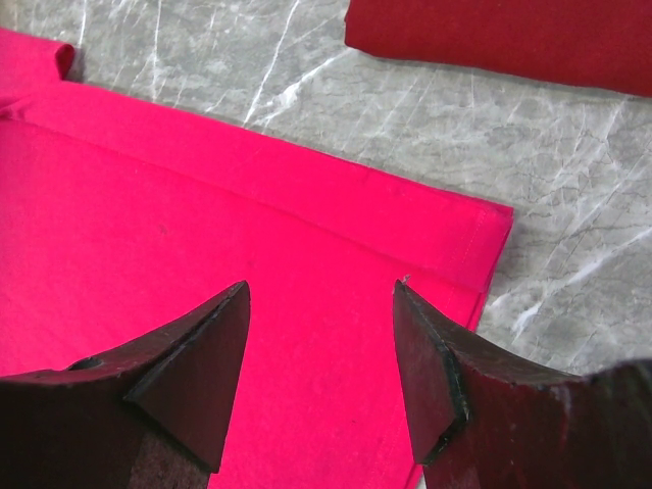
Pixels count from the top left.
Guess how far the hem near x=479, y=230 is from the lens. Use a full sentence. The hem near x=479, y=230 is at a depth of 0.228 meters.
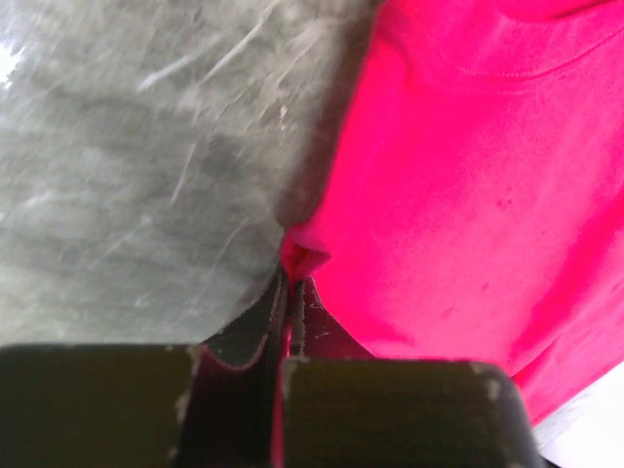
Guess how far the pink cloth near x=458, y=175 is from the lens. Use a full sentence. The pink cloth near x=458, y=175 is at a depth of 0.156 meters.
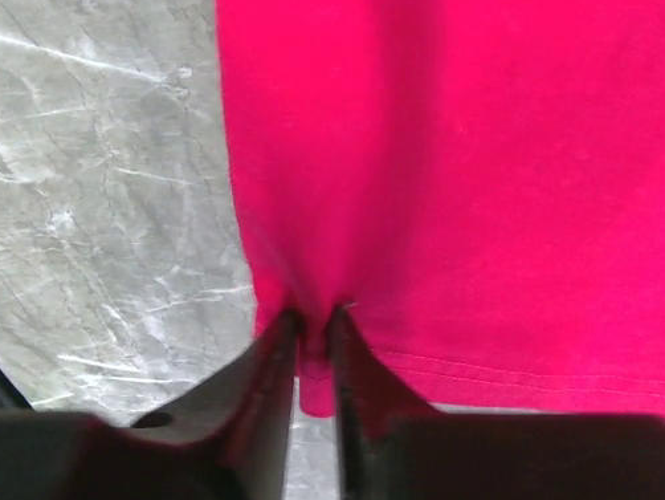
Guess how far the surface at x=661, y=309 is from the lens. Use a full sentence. The surface at x=661, y=309 is at a depth of 0.143 meters.
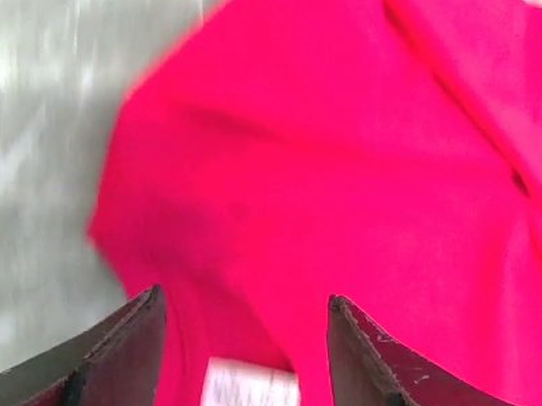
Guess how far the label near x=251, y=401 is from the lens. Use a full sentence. The label near x=251, y=401 is at a depth of 0.235 meters.
